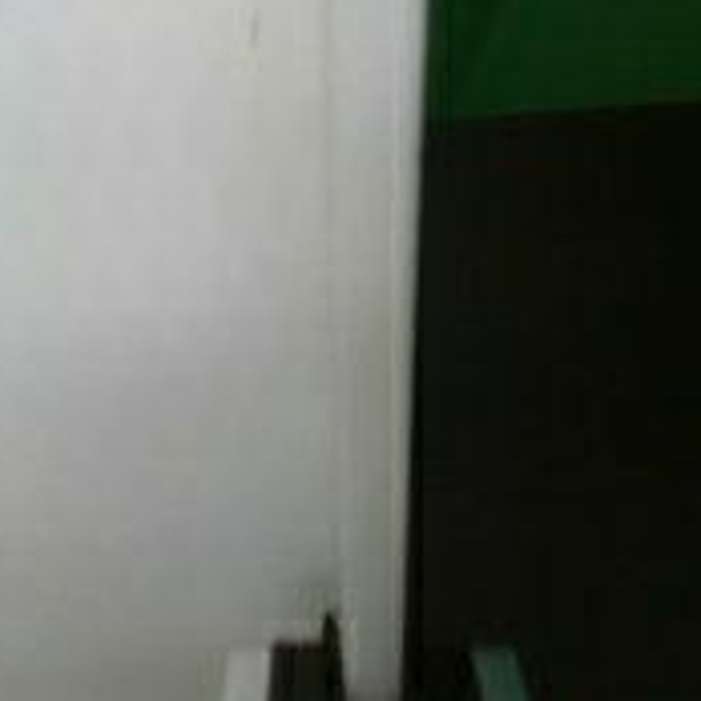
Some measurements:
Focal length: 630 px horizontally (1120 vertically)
Depth of the spot at [578, 457] from the viewer? Answer in a sentence. -> The distance from the camera to the spot at [578, 457] is 31.2 cm.
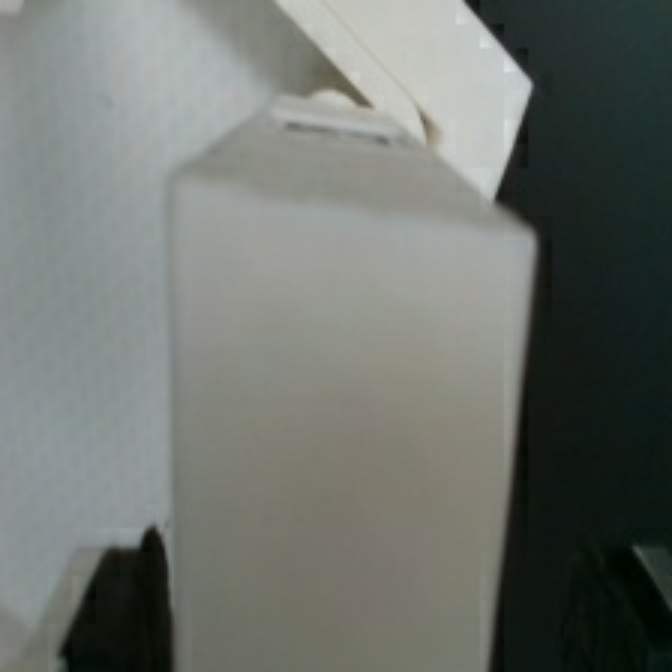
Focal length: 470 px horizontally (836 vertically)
Depth of the spot at [205, 142] from the viewer? Answer in a sentence. -> The distance from the camera to the spot at [205, 142] is 17.2 cm.
